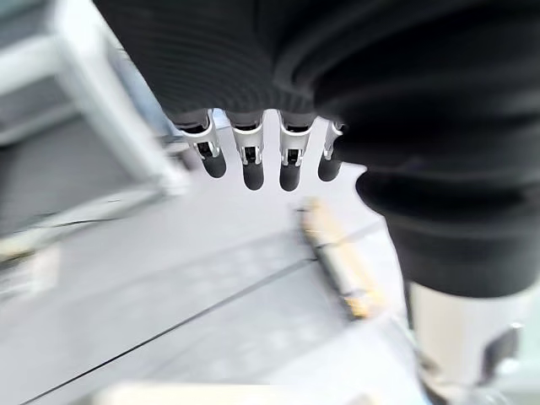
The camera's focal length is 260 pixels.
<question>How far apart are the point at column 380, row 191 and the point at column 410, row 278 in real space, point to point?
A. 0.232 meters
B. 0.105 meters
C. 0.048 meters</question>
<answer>C. 0.048 meters</answer>
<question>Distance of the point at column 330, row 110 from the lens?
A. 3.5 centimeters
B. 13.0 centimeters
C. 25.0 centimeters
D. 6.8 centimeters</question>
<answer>D. 6.8 centimeters</answer>
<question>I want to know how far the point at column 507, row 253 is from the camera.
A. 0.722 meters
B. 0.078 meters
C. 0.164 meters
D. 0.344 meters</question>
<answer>B. 0.078 meters</answer>
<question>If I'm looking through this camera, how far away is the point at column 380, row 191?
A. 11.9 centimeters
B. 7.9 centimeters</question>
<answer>B. 7.9 centimeters</answer>
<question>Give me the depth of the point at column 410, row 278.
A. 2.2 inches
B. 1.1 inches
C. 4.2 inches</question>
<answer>C. 4.2 inches</answer>
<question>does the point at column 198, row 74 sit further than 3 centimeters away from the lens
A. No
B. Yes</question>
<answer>B. Yes</answer>
